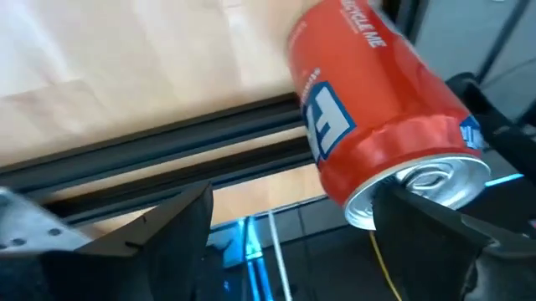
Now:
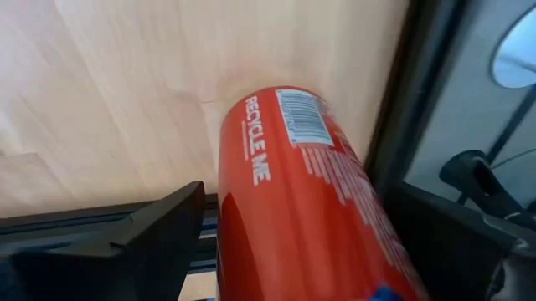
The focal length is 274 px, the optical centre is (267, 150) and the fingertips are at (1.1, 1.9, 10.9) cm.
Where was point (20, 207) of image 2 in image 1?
[72, 139]
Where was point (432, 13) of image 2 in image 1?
out of view
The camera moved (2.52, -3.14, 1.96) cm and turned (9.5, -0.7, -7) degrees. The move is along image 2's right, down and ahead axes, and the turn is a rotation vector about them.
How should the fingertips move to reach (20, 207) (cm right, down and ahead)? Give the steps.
In image 1: (72, 139)
Lens distortion: small
Corrected for the turn = (72, 139) rotated by (-9.5, 0.7, 7) degrees = (77, 161)
Parallax in x = 77 - 20 = 57 px
Pixels from centre = 77 - 267 = -190 px
Depth = (focal length * move right - pixels from centre * move ahead) / parallax = (274 * 2.52 - (-190) * 1.96) / 57 = (690.48 - (-372.4)) / 57 = 1062.88 / 57 = 18.6 cm
Right of the camera: about -17.0 cm
Down from the camera: about 3.9 cm
From the fingertips = (right, down, depth) - fingertips = (-17.0, 3.9, 18.6) - (1.1, 1.9, 10.9) = (-18.1, 2.0, 7.7) cm
If I closed now, would that point be between the fingertips? no
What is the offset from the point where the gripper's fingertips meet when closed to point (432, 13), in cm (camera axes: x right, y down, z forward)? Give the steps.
In image 1: out of view, so can't triangulate
Depth by eye: about 12.4 cm
Right of the camera: about 7.6 cm
Down from the camera: about -6.3 cm
From the fingertips = (right, down, depth) - fingertips = (7.6, -6.3, 12.4) - (1.1, 1.9, 10.9) = (6.5, -8.2, 1.5) cm
If I closed now, would that point be between the fingertips? no
